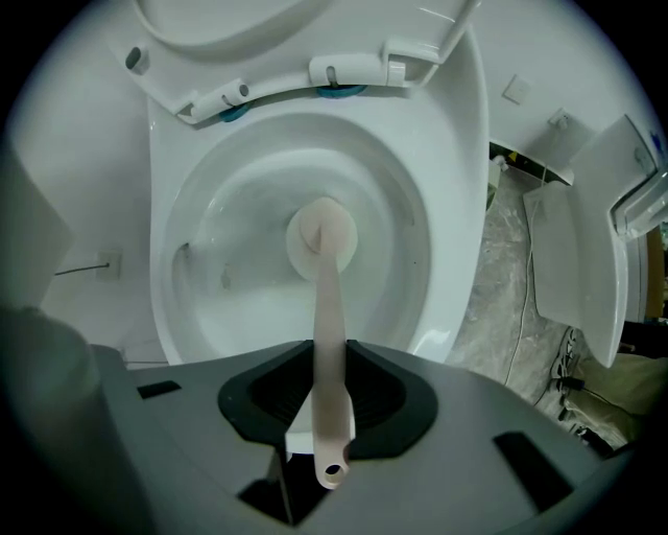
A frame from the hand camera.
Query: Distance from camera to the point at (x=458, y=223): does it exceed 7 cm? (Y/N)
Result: Y.
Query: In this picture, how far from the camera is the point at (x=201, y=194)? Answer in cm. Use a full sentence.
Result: The camera is separated from the point at (x=201, y=194) by 18.8 cm.
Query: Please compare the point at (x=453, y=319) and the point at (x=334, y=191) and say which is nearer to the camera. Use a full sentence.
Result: Of the point at (x=453, y=319) and the point at (x=334, y=191), the shallower in depth is the point at (x=453, y=319).
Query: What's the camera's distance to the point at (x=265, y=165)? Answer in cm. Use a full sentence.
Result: The estimated depth of the point at (x=265, y=165) from the camera is 20.3 cm.
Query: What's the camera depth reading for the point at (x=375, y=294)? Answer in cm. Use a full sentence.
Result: From the viewpoint of this photo, the point at (x=375, y=294) is 18.3 cm away.
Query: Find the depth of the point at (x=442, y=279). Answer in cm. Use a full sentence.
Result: As far as I can tell, the point at (x=442, y=279) is 9.7 cm from the camera.
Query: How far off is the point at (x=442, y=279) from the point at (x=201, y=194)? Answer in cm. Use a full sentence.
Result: The point at (x=201, y=194) and the point at (x=442, y=279) are 31.4 cm apart.
